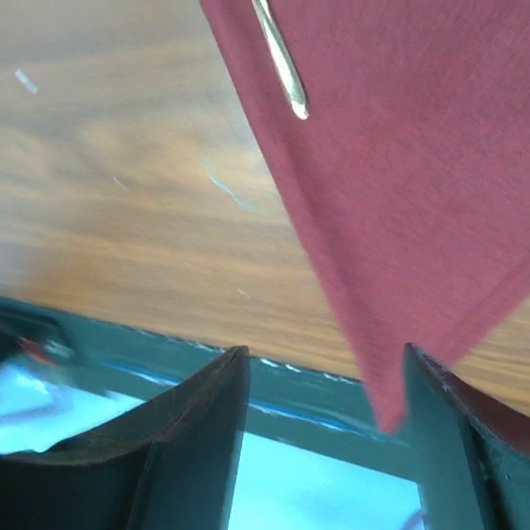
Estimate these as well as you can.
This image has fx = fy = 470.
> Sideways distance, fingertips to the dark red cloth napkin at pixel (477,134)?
right 0.075 m
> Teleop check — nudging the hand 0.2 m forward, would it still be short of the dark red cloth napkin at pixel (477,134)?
no
